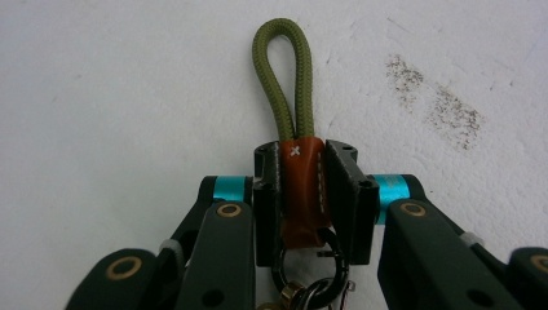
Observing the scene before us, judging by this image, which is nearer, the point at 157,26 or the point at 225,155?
the point at 225,155

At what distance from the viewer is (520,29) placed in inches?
5.62

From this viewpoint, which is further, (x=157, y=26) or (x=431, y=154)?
(x=157, y=26)

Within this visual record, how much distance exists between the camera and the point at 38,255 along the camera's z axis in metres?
0.103

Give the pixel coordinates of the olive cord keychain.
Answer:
(291, 97)

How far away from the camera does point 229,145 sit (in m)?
0.119

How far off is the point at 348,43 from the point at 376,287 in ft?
0.359

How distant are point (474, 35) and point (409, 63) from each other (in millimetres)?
41

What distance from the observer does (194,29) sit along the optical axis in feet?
0.459

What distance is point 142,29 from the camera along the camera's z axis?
0.458 ft

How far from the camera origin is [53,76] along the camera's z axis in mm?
129

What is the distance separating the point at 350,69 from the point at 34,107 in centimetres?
14.4

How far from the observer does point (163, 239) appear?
105 mm

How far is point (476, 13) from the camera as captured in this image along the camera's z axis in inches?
5.75

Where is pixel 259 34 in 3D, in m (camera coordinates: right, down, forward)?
(-0.007, -0.057, 0.132)

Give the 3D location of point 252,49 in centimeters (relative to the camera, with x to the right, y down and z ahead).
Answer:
(-1.0, -4.9, 13.1)

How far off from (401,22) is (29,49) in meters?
0.184
